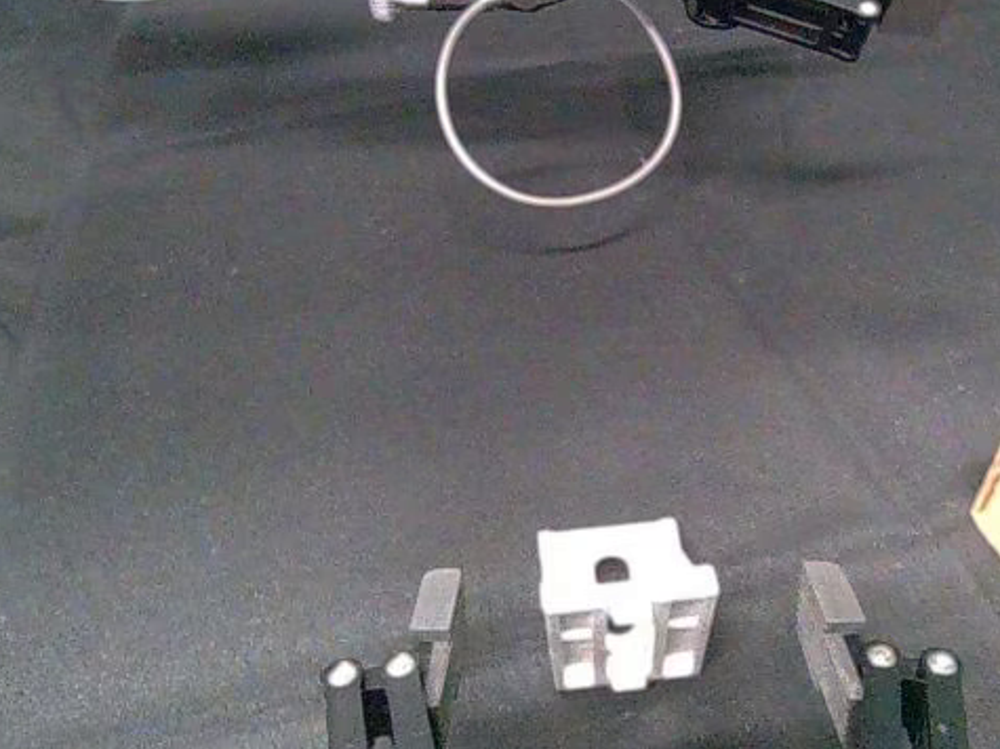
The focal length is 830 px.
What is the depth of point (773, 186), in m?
0.330
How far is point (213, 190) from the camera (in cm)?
33.7
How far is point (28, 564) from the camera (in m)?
0.216
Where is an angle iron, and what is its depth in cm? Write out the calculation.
Location: (628, 606)
Edges: (543, 616), (717, 597)
Apparent span = sqrt((717 - 543)^2 + (616 - 597)^2) = 175 px
Real span: about 3.5 cm
Distance from the camera = focal length * real span / apparent span = 830 * 3.5 / 175 = 16.6 cm
